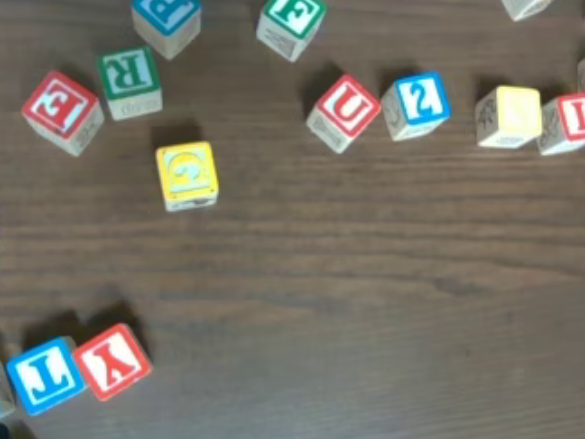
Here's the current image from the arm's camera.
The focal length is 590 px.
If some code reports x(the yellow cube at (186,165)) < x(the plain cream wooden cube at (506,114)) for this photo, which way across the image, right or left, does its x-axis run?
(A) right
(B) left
A

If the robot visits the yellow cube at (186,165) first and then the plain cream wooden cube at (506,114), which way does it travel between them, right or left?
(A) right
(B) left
A

